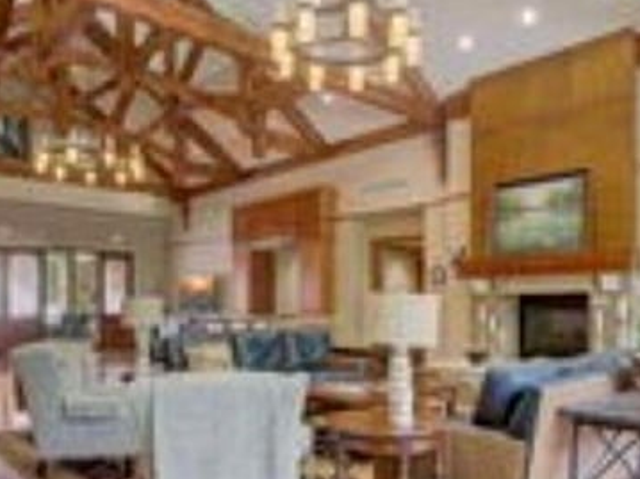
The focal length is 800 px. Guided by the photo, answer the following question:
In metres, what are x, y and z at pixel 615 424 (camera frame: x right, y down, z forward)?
(1.34, 0.84, 3.63)

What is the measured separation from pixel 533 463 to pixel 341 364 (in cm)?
408

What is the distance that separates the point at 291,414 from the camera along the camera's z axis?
331 cm

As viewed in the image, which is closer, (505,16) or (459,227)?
(505,16)

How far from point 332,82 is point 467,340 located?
3989 mm

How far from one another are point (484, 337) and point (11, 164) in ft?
31.6

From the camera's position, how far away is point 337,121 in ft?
40.6

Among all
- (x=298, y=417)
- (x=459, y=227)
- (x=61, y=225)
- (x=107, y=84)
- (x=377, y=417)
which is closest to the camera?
(x=298, y=417)

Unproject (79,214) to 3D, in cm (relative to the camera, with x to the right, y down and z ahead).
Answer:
(-481, -50, 1597)

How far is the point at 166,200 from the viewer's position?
1746 cm

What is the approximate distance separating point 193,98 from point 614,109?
5.99 metres

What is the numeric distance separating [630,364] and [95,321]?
13151 millimetres

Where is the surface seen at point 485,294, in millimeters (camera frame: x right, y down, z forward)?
(2033, 677, 9795)

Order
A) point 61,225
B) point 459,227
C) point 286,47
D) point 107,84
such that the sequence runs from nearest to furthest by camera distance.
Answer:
point 286,47 → point 459,227 → point 107,84 → point 61,225

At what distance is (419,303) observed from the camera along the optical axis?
3818 mm

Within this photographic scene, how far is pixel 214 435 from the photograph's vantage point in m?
3.25

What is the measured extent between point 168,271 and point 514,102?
10.2m

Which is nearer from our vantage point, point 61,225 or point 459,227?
point 459,227

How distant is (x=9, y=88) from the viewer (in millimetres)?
14198

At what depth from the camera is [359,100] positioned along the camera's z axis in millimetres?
10419

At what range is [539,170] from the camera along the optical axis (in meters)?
9.09

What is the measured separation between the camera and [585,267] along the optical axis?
337 inches

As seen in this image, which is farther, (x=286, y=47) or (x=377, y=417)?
(x=286, y=47)
